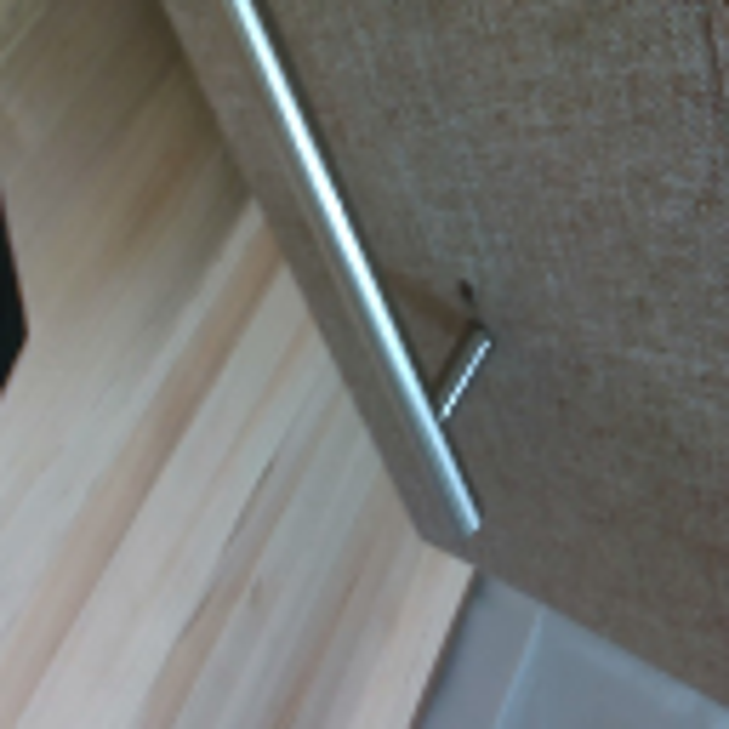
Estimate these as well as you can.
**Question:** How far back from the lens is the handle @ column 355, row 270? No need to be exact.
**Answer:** Looks like 19cm.

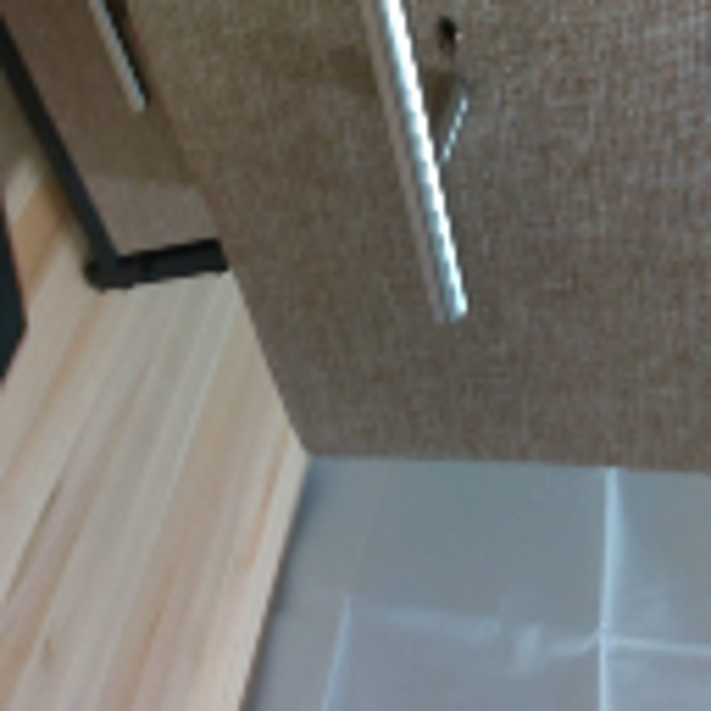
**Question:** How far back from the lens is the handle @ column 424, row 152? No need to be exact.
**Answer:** Looks like 18cm.

